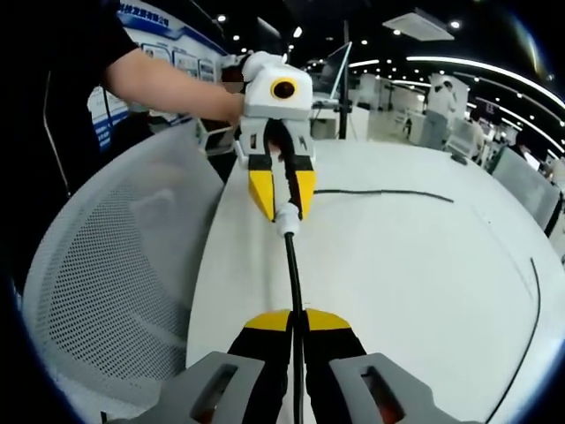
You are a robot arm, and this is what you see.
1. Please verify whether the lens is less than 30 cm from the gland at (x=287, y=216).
Yes
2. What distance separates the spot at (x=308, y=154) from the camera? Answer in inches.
7.6 in.
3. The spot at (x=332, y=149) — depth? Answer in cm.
Its depth is about 54.2 cm.
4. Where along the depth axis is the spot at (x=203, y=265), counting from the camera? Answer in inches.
I'd say 8.6 in.
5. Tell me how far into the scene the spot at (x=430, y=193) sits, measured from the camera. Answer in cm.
Roughly 34.2 cm from the viewpoint.
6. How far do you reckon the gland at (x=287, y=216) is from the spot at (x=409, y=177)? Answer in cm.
40.4 cm
